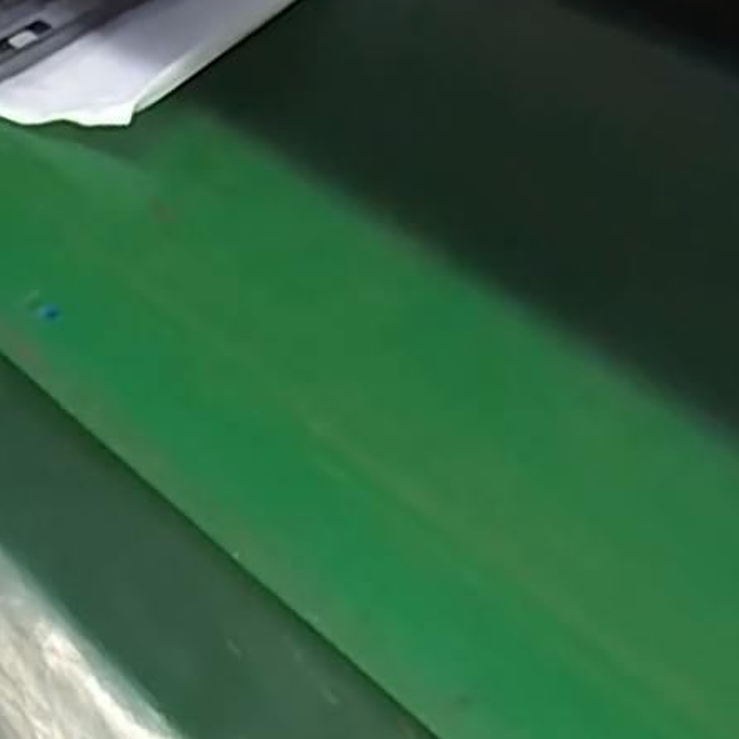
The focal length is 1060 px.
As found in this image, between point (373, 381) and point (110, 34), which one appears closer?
point (373, 381)

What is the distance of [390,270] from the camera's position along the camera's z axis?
352mm

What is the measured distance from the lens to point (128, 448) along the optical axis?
11.30 inches

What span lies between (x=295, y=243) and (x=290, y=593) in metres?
0.132

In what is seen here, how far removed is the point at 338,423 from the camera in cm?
30.8

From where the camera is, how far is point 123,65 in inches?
15.97

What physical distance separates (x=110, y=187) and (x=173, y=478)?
129mm

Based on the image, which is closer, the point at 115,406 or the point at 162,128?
the point at 115,406

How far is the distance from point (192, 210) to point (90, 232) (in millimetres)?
37

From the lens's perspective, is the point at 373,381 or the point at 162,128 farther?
the point at 162,128

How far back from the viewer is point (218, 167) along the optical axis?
38.5 centimetres

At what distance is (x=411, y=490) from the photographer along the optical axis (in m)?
0.299

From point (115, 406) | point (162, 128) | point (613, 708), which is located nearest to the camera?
point (613, 708)

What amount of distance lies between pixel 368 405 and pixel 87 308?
92 mm

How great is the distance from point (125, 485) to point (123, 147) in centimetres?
15.8

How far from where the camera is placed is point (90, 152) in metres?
0.369

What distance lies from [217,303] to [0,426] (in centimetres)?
8.5

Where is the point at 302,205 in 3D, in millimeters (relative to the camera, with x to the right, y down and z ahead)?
(-25, -57, 374)

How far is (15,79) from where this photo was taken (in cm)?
38.8

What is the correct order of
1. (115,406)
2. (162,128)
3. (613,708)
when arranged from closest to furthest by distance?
(613,708), (115,406), (162,128)

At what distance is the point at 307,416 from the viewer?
30.7 cm

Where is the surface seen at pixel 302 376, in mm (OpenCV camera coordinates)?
(-21, 2, 316)

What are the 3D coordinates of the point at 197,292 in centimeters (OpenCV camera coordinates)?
(-5.5, -2.5, 33.3)
